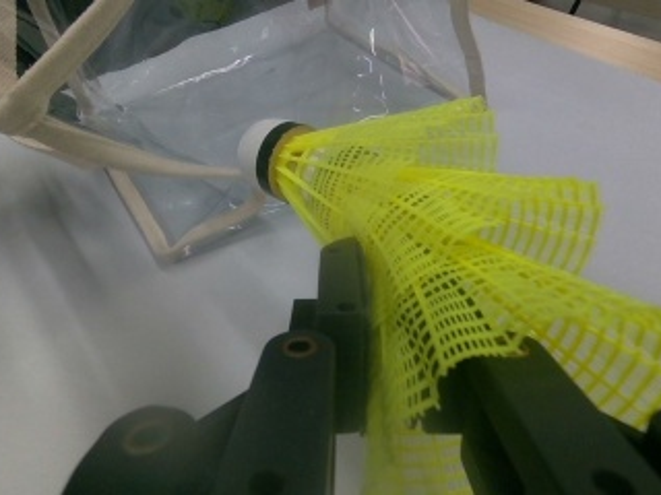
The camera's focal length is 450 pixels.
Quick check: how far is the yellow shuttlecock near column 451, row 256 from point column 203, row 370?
16cm
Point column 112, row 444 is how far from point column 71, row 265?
25cm
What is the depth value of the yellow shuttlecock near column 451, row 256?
9cm
